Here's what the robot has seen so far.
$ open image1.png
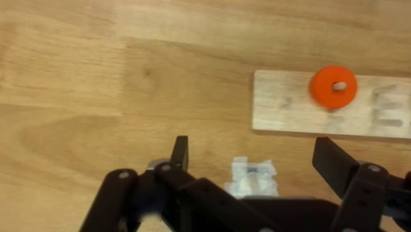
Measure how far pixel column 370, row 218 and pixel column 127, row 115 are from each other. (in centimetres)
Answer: about 19.6 cm
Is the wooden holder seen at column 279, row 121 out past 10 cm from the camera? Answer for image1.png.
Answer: yes
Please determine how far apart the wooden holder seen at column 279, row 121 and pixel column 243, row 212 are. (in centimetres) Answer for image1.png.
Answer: about 15.1 cm
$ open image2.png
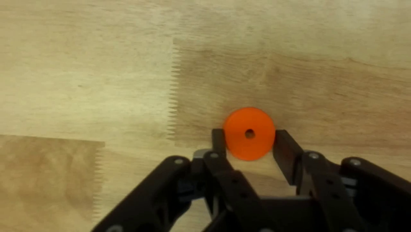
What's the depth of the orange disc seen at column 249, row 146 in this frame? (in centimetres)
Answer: about 16.2 cm
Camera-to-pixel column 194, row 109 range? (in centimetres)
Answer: about 16.8 cm
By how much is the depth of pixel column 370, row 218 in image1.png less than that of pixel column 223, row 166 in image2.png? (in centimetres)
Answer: 3.9 cm
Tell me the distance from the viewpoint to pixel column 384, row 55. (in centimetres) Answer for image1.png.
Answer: about 22.0 cm
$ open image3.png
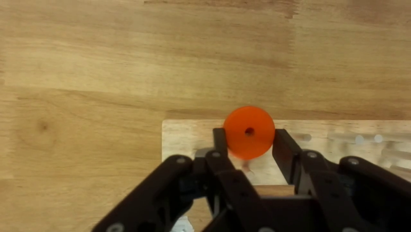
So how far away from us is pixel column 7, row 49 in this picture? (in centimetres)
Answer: about 19.4 cm
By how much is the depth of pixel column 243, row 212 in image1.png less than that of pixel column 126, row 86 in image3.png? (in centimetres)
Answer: 12.3 cm
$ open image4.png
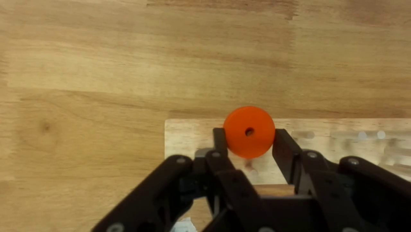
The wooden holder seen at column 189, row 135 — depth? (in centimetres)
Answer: about 19.9 cm
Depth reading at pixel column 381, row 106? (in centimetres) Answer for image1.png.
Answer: about 21.1 cm
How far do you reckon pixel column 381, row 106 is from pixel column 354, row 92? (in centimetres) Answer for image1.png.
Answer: about 3.5 cm
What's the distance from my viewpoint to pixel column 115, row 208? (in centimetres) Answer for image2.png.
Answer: about 8.8 cm
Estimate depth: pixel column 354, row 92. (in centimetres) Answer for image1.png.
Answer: about 20.0 cm
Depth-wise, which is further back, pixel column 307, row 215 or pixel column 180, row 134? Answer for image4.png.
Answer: pixel column 180, row 134
